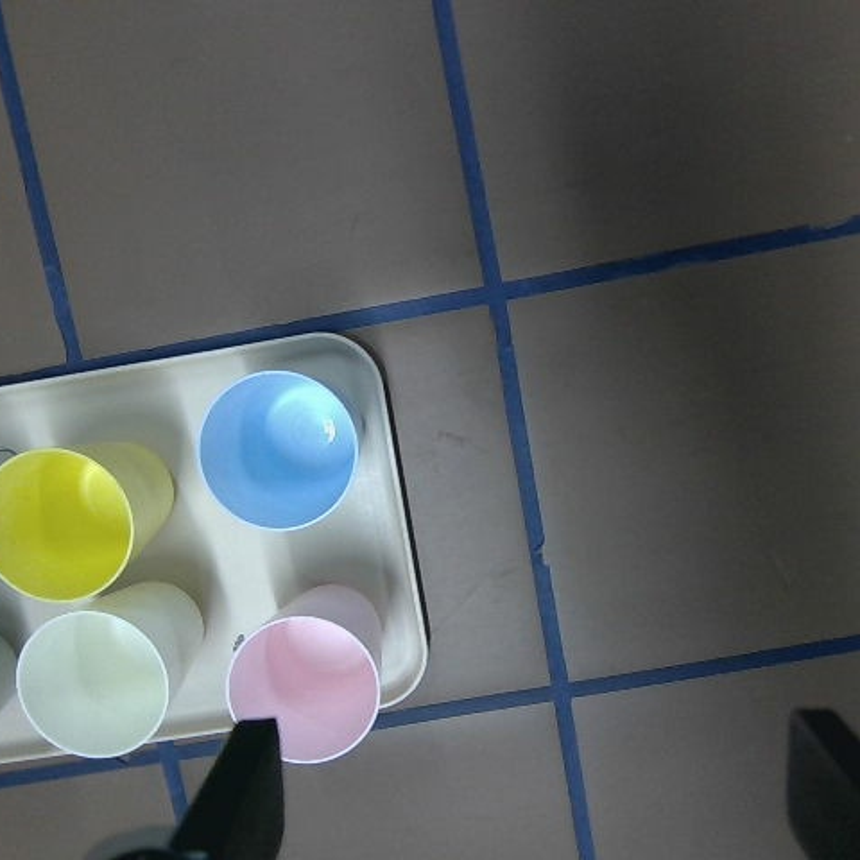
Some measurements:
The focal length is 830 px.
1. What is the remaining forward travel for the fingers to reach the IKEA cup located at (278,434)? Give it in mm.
304 millimeters
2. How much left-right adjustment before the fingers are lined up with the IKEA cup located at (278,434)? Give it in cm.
left 11.8 centimeters
